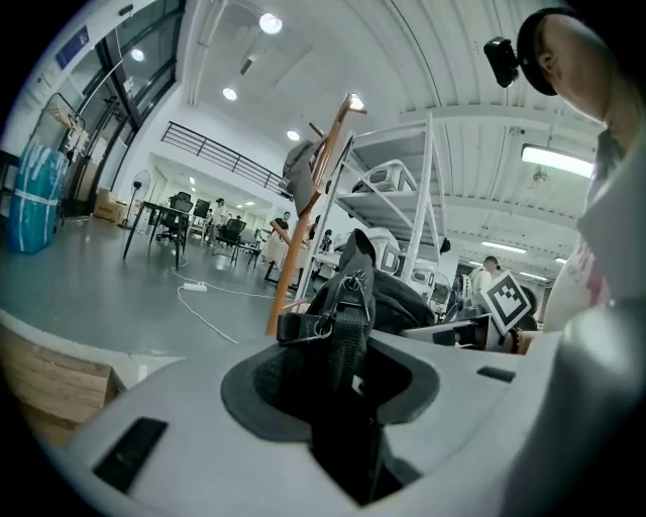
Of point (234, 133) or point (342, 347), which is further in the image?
point (234, 133)

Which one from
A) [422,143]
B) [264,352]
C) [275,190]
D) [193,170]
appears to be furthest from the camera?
[275,190]

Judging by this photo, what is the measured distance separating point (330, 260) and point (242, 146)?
4414 millimetres

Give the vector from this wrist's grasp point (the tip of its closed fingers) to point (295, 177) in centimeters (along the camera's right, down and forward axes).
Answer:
(-8.6, -27.5, 28.8)

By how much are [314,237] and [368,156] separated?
69.8 centimetres

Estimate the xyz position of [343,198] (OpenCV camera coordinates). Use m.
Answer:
(0.129, -0.360, 0.916)

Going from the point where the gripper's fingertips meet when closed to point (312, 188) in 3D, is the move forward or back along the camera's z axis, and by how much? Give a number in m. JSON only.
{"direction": "forward", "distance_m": 0.286}

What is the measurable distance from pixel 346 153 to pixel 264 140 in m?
4.170

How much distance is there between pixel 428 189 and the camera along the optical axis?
540 millimetres

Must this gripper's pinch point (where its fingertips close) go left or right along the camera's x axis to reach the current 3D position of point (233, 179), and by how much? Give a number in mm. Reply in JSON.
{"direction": "left", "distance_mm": 2342}

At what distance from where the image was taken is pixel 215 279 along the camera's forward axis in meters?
1.532

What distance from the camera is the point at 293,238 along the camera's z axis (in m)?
0.443

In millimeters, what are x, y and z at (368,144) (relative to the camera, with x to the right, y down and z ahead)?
(292, -708, 825)

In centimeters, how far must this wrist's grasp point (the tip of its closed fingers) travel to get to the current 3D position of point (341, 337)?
3.3

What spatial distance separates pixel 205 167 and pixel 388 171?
428.3 cm

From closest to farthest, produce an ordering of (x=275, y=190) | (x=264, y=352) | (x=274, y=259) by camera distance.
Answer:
(x=264, y=352) → (x=274, y=259) → (x=275, y=190)

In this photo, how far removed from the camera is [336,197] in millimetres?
929

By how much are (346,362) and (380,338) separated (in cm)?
2.5

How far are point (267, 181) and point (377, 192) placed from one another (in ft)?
13.816

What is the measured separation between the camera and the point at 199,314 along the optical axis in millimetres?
876

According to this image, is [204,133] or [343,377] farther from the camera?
[204,133]

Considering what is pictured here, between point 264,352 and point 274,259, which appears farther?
point 274,259

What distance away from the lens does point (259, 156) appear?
3657 mm

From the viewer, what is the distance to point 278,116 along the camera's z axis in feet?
9.591

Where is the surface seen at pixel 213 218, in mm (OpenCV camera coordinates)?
(-2298, -780, 2751)

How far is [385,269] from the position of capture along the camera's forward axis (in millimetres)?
762

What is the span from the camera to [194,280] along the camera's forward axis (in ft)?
4.189
